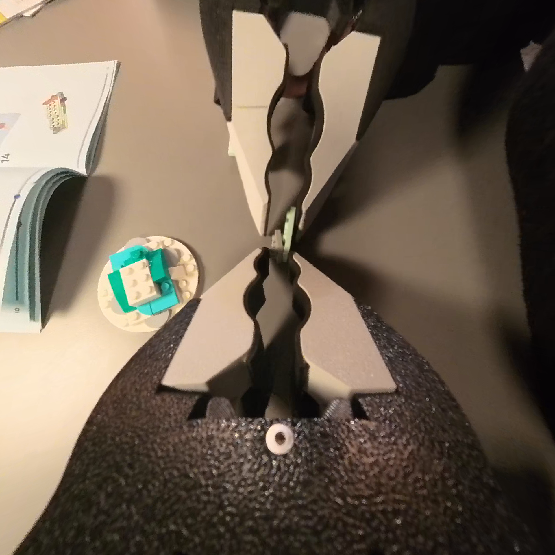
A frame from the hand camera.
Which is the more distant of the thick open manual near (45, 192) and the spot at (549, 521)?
The thick open manual near (45, 192) is the farther one.

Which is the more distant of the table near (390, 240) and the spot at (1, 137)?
The spot at (1, 137) is the farther one.

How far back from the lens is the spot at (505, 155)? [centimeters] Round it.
Around 17 centimeters.

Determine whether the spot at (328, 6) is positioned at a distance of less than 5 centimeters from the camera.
no

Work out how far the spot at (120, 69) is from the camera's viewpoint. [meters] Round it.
I'd estimate 0.21 meters.

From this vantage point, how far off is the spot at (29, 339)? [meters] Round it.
Approximately 0.15 meters.

